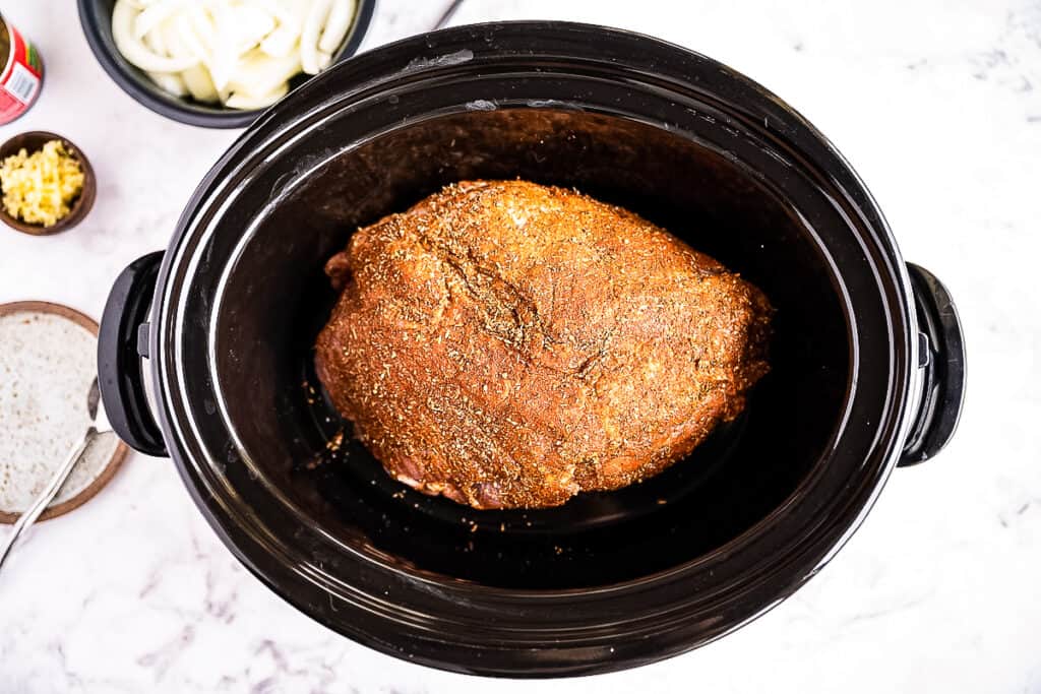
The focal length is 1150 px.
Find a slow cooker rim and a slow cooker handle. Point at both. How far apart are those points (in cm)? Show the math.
Slow cooker rim: pixel (563, 595), depth ≈ 52.4 cm
Slow cooker handle: pixel (129, 356), depth ≈ 54.7 cm
Gap in the image plane ≈ 23.3 cm
Depth gap = 54.7 - 52.4 = 2.3 cm
Total distance = √(gap in the image plane² + depth gap²) = √(23.3² + 2.3²) = 23.4 cm
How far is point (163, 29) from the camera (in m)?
0.622
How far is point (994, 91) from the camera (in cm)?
66.0
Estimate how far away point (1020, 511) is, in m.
0.655
